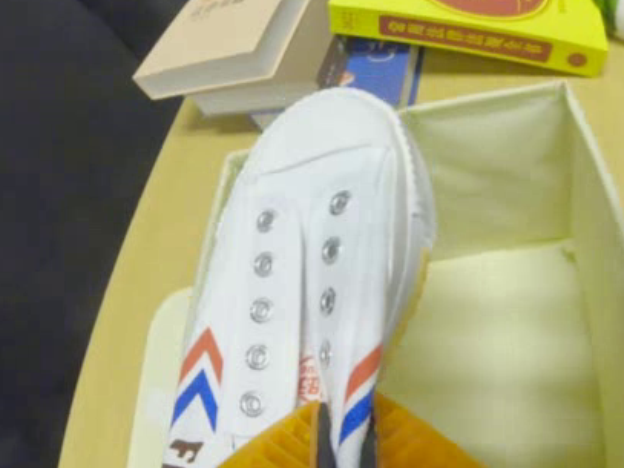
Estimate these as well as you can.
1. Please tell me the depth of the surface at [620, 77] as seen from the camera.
39 centimetres.
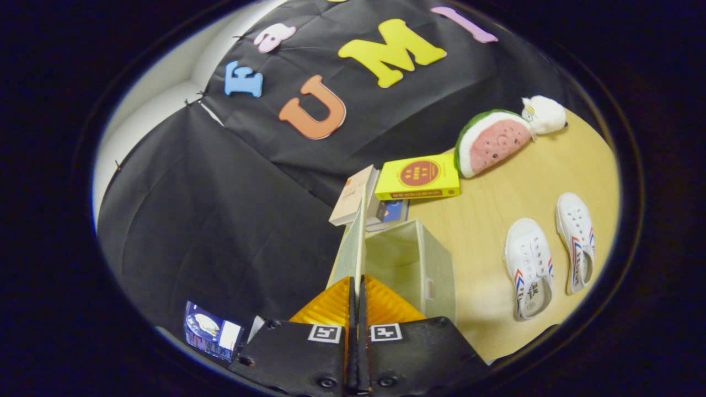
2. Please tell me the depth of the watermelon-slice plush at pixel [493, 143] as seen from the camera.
36 centimetres.
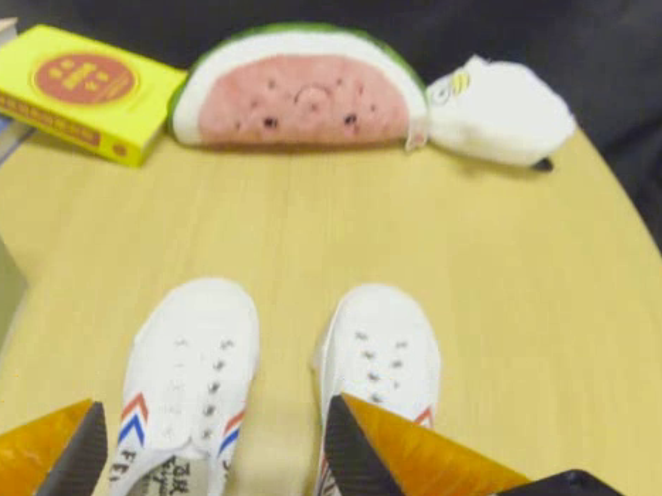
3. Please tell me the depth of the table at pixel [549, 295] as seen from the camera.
40 centimetres.
